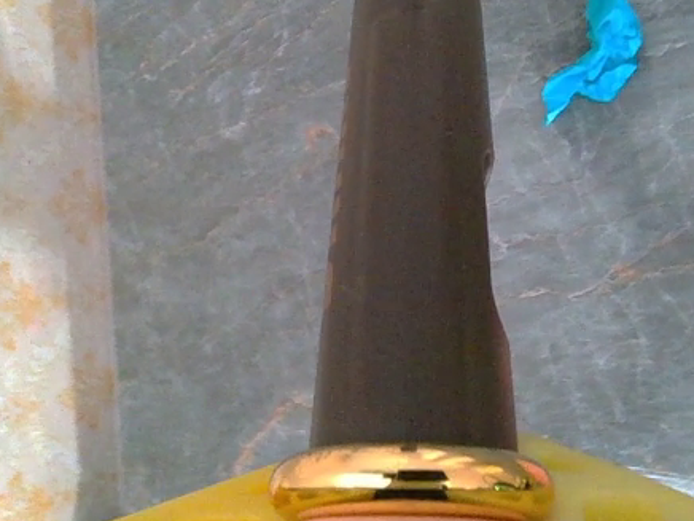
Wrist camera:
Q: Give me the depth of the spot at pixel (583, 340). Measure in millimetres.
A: 288
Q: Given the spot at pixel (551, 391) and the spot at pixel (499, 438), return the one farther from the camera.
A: spot at pixel (551, 391)
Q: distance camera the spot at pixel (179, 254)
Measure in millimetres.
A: 411
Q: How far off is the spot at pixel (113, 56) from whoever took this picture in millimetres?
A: 431
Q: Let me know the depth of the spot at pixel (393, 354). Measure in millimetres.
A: 64
